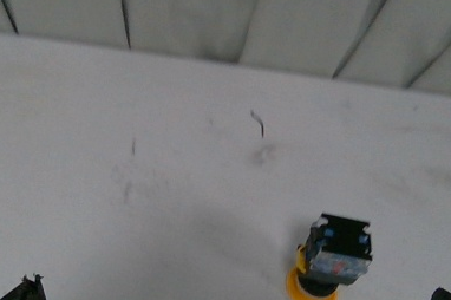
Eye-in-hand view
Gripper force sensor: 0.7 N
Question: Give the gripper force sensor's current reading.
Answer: The gripper force sensor reads 0.7 N.

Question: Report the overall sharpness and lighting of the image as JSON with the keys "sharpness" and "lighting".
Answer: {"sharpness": "blurry", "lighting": "dim"}

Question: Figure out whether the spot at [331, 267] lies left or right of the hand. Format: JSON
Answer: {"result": "right"}

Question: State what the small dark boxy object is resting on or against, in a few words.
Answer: on a yellow-orange round part

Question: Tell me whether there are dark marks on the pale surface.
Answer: Yes, there are a few dark marks on the pale surface.

